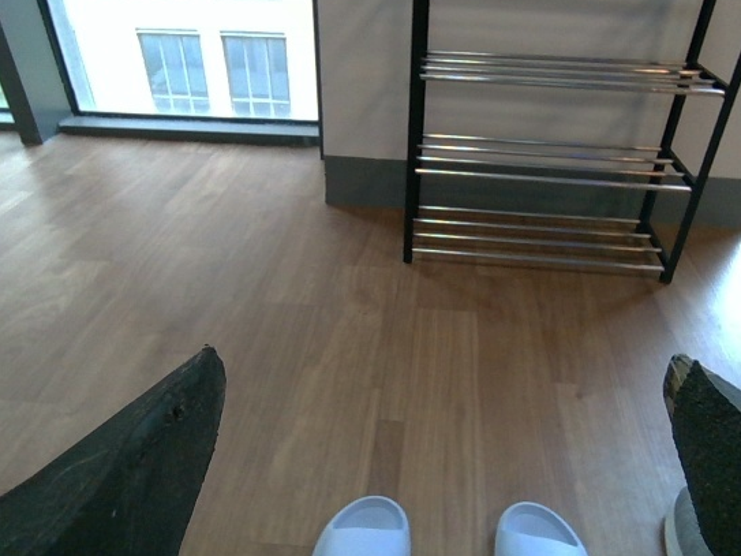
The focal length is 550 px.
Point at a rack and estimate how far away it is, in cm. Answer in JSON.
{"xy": [478, 234], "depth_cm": 112.5}
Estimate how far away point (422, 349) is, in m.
0.846
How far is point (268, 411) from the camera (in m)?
0.744
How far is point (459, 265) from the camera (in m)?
1.040
